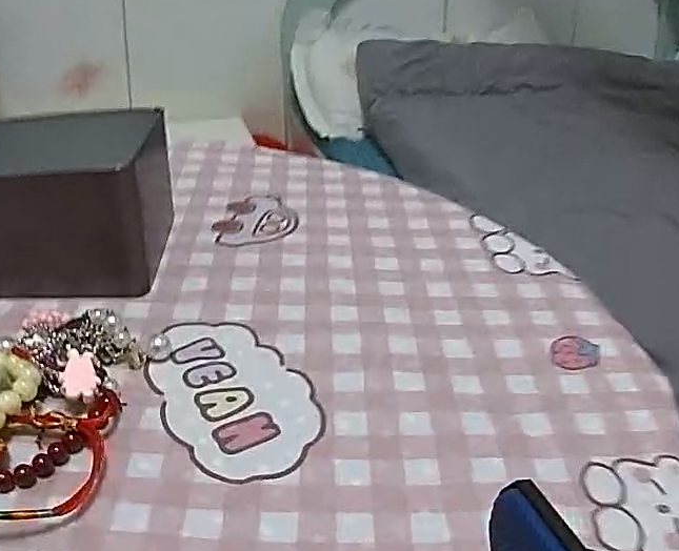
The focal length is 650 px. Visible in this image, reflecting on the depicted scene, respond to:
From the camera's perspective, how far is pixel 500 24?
1585 mm

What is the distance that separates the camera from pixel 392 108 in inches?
46.71

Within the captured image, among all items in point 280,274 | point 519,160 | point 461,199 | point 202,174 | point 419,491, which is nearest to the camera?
point 419,491

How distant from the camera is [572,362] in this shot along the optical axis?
0.27 meters

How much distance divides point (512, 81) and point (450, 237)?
1043 millimetres

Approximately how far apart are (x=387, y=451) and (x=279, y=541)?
0.177 feet

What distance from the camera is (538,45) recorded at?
134.9 cm

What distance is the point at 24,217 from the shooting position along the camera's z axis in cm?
27.4

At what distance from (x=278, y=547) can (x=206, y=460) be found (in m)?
0.04

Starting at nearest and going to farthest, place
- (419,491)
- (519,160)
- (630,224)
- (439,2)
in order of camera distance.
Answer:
(419,491), (630,224), (519,160), (439,2)

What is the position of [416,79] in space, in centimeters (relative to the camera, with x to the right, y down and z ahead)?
(16.3, -39.2, 126.7)

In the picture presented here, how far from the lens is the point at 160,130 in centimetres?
33.2

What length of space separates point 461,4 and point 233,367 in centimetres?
152.1

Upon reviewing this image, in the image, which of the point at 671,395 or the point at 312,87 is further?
the point at 312,87

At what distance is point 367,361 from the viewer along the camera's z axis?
10.56 inches

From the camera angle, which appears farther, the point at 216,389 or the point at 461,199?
the point at 461,199

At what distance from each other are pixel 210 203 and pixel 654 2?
1805mm

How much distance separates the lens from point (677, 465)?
22.1 centimetres

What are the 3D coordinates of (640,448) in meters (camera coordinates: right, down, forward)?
(0.119, 0.064, 0.228)

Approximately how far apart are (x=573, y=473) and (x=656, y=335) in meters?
0.51

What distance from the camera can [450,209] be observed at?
0.40m

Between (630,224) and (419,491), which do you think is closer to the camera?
(419,491)

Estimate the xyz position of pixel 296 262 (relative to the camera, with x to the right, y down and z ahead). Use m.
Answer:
(-0.022, -0.007, 0.335)
